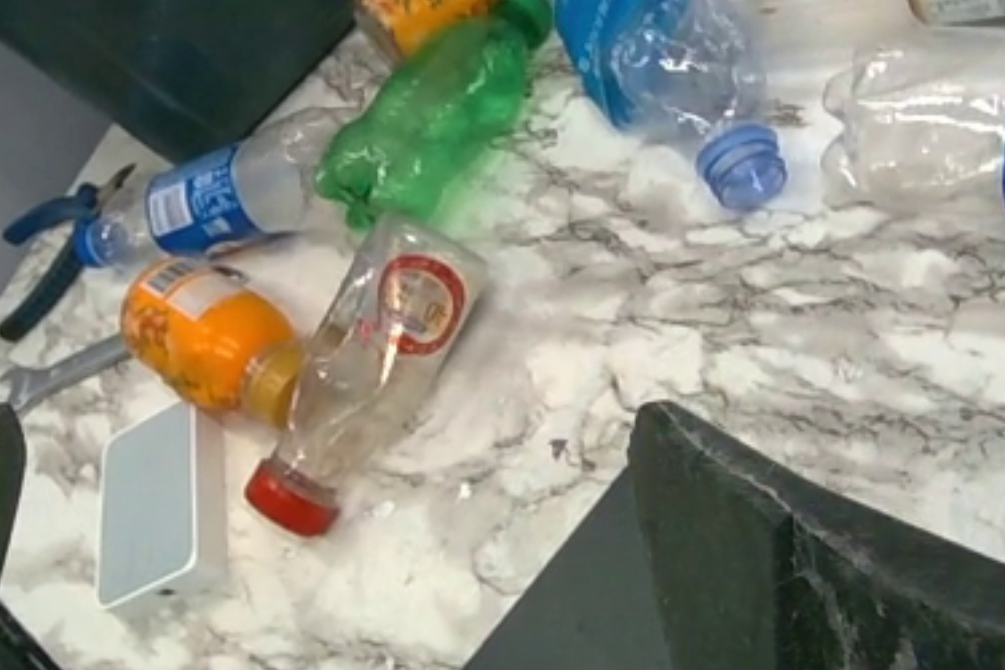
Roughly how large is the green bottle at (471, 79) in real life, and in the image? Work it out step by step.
Physical size ≈ 15.5 cm
Endpoints: (348, 215), (543, 1)
Size in the image = sqrt((543 - 348)^2 + (215 - 1)^2) = 290 px
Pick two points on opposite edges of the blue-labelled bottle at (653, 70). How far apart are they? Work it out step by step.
Physical size ≈ 7.1 cm
Endpoints: (600, 106), (732, 19)
Size in the image = sqrt((732 - 600)^2 + (106 - 19)^2) = 158 px
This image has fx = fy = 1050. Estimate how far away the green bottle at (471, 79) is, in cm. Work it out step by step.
Depth = focal length * physical size / size in the image = 1050 * 15.5 / 290 = 56.1 cm
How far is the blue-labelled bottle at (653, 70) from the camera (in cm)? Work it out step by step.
Depth = focal length * physical size / size in the image = 1050 * 7.1 / 158 = 47.2 cm
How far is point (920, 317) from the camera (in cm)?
36.8
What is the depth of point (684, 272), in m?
0.44
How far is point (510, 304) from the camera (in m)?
0.49
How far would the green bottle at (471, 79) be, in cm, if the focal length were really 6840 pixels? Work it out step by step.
Depth = focal length * physical size / size in the image = 6840 * 15.5 / 290 = 365.6 cm
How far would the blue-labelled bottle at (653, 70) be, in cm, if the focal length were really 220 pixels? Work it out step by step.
Depth = focal length * physical size / size in the image = 220 * 7.1 / 158 = 9.9 cm
